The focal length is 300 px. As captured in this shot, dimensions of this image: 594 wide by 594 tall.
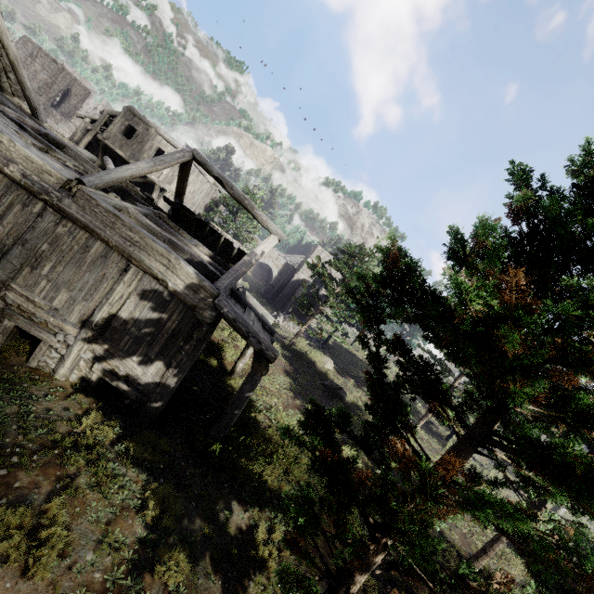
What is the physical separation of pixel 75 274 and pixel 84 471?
15.4 ft

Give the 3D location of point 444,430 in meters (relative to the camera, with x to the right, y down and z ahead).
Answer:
(13.33, 12.07, 26.92)

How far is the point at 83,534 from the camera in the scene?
5062 mm

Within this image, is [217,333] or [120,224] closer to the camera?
[120,224]

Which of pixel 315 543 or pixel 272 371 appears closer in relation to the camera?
pixel 315 543

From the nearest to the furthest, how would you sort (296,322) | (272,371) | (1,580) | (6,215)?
(1,580), (6,215), (272,371), (296,322)

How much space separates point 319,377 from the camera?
20141mm

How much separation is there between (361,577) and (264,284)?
157 feet

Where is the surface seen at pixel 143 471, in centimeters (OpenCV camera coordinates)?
(-349, 395, 674)

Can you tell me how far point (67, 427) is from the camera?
267 inches

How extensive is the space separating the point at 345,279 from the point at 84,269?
14187mm

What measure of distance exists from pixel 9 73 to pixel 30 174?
11.6 metres

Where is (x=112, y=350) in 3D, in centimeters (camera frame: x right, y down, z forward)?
(-495, 143, 797)

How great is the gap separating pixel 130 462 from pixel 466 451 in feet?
22.8

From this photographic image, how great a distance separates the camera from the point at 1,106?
380 inches

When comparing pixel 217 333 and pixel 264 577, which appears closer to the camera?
pixel 264 577

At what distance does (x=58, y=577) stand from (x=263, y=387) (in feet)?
33.2

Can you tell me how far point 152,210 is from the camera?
43.5 feet

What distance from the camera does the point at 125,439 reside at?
7.39m

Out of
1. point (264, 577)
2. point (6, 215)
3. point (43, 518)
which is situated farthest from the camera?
point (6, 215)

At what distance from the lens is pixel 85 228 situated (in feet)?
24.8

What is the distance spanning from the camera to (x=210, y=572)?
580 centimetres

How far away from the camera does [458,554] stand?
38.3ft
